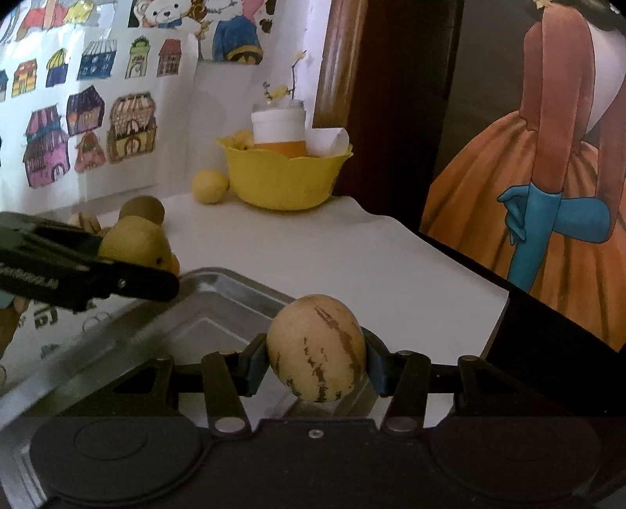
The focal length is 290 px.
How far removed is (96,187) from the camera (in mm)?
335

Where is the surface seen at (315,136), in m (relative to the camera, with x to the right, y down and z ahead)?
(0.000, -0.205, 0.418)

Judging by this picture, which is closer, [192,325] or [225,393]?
[225,393]

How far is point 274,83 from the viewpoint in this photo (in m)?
0.461

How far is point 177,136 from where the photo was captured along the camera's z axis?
40.1 centimetres

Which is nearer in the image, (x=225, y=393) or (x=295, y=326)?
(x=225, y=393)

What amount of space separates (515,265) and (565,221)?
15.1 cm

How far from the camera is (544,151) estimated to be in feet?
1.322

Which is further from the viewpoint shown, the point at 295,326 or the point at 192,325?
the point at 192,325

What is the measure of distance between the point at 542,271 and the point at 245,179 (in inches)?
23.46

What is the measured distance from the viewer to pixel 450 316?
283 millimetres

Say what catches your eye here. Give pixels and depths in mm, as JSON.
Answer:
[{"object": "metal tray", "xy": [219, 297], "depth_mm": 262}, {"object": "pale striped melon", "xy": [316, 346], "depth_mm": 114}]

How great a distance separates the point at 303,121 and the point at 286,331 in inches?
14.62

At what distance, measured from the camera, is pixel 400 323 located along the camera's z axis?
0.880 feet

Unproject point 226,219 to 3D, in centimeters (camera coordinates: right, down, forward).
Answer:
(-12.7, -7.1, 40.1)

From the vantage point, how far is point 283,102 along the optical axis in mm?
389

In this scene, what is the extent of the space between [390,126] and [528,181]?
1.038 feet

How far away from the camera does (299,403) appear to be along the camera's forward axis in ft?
0.581
